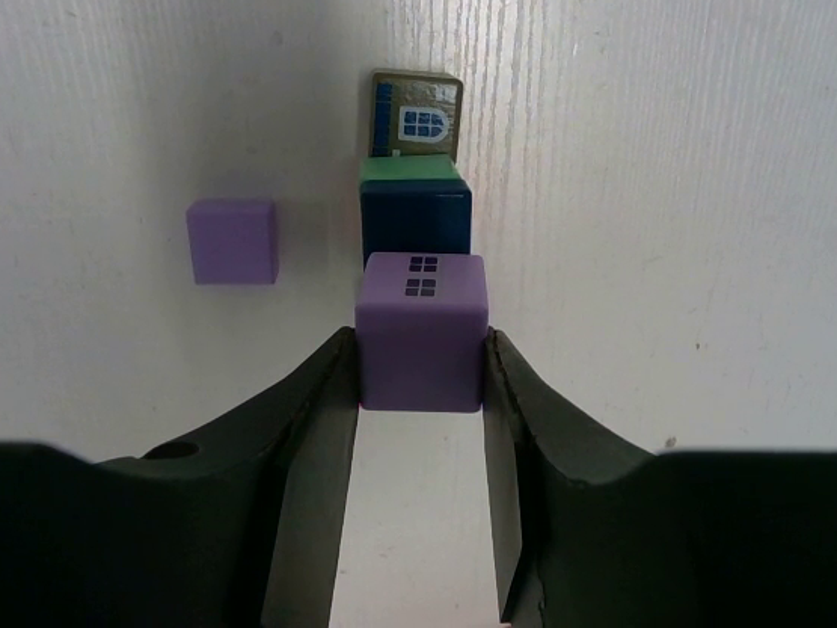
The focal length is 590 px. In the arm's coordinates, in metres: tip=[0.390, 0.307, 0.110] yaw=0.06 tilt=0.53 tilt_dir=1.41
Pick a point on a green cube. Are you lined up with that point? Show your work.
Green cube: pixel (406, 171)
Spot straight below the gripper: (423, 340)
Gap right in the image: about -0.001 m
Gap up in the image: about 0.035 m
Image right, in the arm's axes = (cos(yaw), sin(yaw)) = (cos(0.06), sin(0.06)) = (0.998, 0.060)
Image up, in the arm's axes = (-sin(yaw), cos(yaw)) = (-0.060, 0.998)
Move = gap right * image right + gap up * image up = -0.001 * (0.998, 0.060) + 0.035 * (-0.060, 0.998) = (-0.003, 0.035) m
Goal = tip + move = (0.390, 0.307) + (-0.003, 0.035) = (0.387, 0.342) m
Length of the move = sqrt((-0.003)^2 + 0.035^2) = 0.035 m
Lined up (within 0.02 m)? 0.035 >= 0.02, so no
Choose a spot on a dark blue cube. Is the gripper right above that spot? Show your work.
Dark blue cube: pixel (413, 221)
Spot straight below the gripper: (423, 340)
Gap right in the image: about 0.000 m
Gap up in the image: about 0.025 m
Image right, in the arm's axes = (cos(yaw), sin(yaw)) = (cos(0.06), sin(0.06)) = (0.998, 0.060)
Image up, in the arm's axes = (-sin(yaw), cos(yaw)) = (-0.060, 0.998)
Move = gap right * image right + gap up * image up = 0.000 * (0.998, 0.060) + 0.025 * (-0.060, 0.998) = (-0.002, 0.025) m
Goal = tip + move = (0.390, 0.307) + (-0.002, 0.025) = (0.388, 0.332) m
Length of the move = sqrt((-0.002)^2 + 0.025^2) = 0.025 m
Lined up (within 0.02 m)? 0.025 >= 0.02, so no
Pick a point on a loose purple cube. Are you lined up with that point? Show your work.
Loose purple cube: pixel (233, 240)
Spot straight below the gripper: (423, 340)
Gap right in the image: about -0.063 m
Gap up in the image: about 0.002 m
Image right, in the arm's axes = (cos(yaw), sin(yaw)) = (cos(0.06), sin(0.06)) = (0.998, 0.060)
Image up, in the arm's axes = (-sin(yaw), cos(yaw)) = (-0.060, 0.998)
Move = gap right * image right + gap up * image up = -0.063 * (0.998, 0.060) + 0.002 * (-0.060, 0.998) = (-0.063, -0.002) m
Goal = tip + move = (0.390, 0.307) + (-0.063, -0.002) = (0.327, 0.305) m
Length of the move = sqrt((-0.063)^2 + (-0.002)^2) = 0.063 m
Lined up (within 0.02 m)? 0.063 >= 0.02, so no
